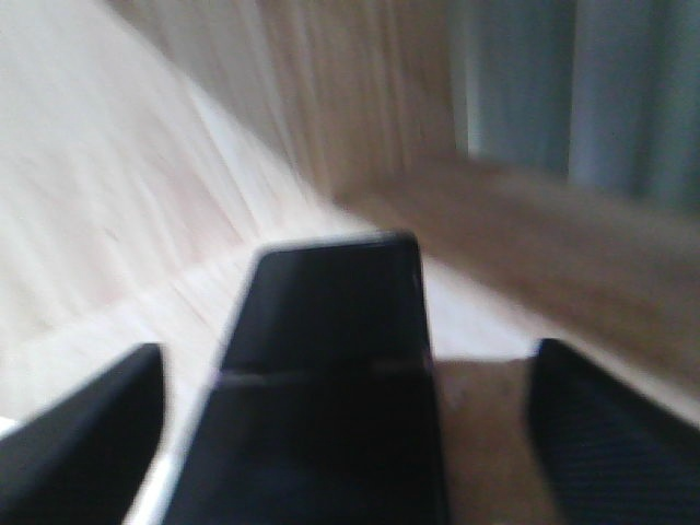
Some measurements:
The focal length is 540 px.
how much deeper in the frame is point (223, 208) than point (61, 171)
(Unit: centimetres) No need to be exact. Around 4 cm, I think.
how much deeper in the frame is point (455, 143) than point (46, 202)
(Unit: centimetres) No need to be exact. Around 13 cm, I think.
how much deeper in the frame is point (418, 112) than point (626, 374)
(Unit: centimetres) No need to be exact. Around 13 cm, I think.
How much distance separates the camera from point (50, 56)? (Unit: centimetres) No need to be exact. About 21 cm.
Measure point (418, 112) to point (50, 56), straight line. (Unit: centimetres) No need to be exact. Roughly 19 cm in a straight line.
